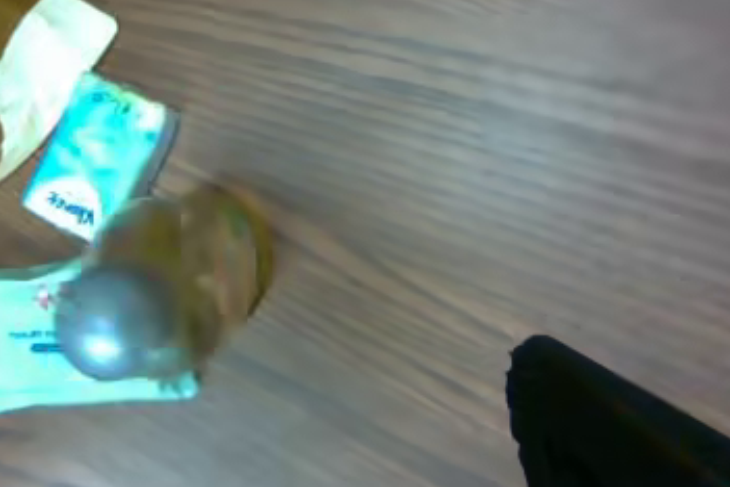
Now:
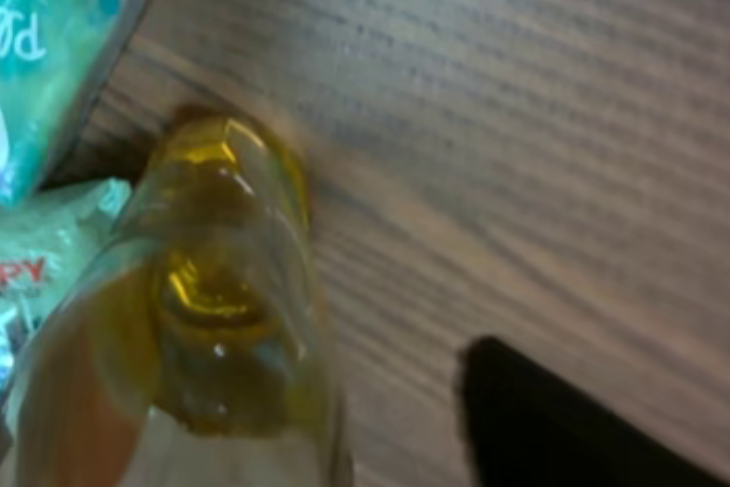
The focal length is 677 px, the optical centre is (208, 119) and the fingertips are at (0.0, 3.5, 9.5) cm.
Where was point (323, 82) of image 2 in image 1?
[273, 176]
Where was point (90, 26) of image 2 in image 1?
[142, 149]
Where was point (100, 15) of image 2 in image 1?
[147, 143]
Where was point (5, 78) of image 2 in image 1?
[100, 178]
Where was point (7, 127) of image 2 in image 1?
[100, 203]
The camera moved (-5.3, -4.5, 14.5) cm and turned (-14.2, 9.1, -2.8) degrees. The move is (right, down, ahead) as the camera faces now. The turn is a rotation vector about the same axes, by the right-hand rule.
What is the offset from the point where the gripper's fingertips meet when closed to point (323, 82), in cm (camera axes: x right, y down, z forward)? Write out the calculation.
Match in image 1: (273, 176)
Lens distortion: small
With the camera's turn undone = (273, 176) rotated by (14.2, -9.1, 2.8) degrees = (166, 7)
Shift in x = 166 - 323 = -157 px
Pixels from centre = 166 - 208 = -42 px
Depth = (focal length * move right - pixels from centre * move ahead) / shift = (677 * (-5.3) - (-42) * 14.5) / (-157) = (-3588.1 - (-609)) / (-157) = -2979.1 / (-157) = 19.0 cm
Right of the camera = (x - centre x) * depth / focal length = (323 - 208) * 19.0 / 677 = 3.2 cm
Down from the camera = (y - centre y) * depth / focal length = (82 - 119) * 19.0 / 677 = -1.0 cm
From the fingertips = (right, down, depth) - fingertips = (3.2, -1.0, 19.0) - (0.0, 3.5, 9.5) = (3.2, -4.5, 9.5) cm
Would the fingertips close on that exact spot? no
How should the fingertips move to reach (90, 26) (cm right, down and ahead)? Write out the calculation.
Match in image 1: (142, 149)
Lens distortion: small
With the camera's turn undone = (142, 149) rotated by (14.2, -9.1, 2.8) degrees = (30, -29)
Shift in x = 30 - 90 = -60 px
Pixels from centre = 30 - 208 = -178 px
Depth = (focal length * move right - pixels from centre * move ahead) / shift = (677 * (-5.3) - (-178) * 14.5) / (-60) = (-3588.1 - (-2581)) / (-60) = -1007.1 / (-60) = 16.8 cm
Right of the camera = (x - centre x) * depth / focal length = (90 - 208) * 16.8 / 677 = -2.9 cm
Down from the camera = (y - centre y) * depth / focal length = (26 - 119) * 16.8 / 677 = -2.3 cm
From the fingertips = (right, down, depth) - fingertips = (-2.9, -2.3, 16.8) - (0.0, 3.5, 9.5) = (-2.9, -5.8, 7.3) cm
Would the fingertips close on that exact spot? no
